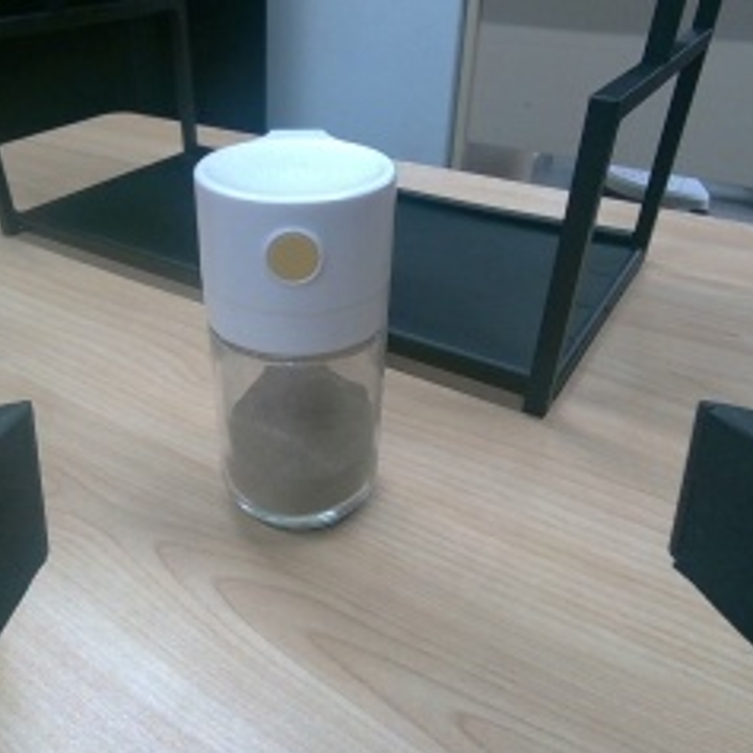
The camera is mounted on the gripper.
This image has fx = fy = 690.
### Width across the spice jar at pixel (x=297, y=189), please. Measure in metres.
0.059 m

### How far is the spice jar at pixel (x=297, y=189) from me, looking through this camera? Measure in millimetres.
205 mm

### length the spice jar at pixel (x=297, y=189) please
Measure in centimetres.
14.8 cm

